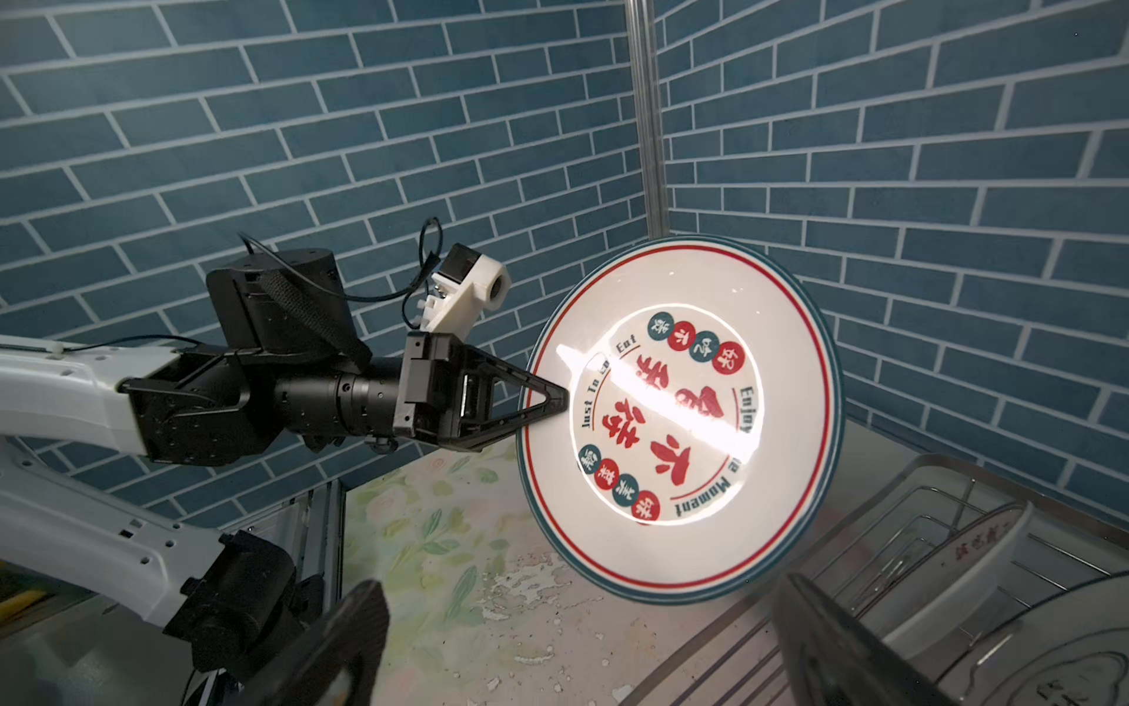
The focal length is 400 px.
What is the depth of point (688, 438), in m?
0.226
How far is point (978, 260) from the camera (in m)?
0.416
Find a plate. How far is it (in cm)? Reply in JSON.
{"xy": [676, 476], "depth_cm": 22.3}
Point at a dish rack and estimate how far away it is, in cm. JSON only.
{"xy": [727, 668], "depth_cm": 35.9}
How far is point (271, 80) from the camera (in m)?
0.507
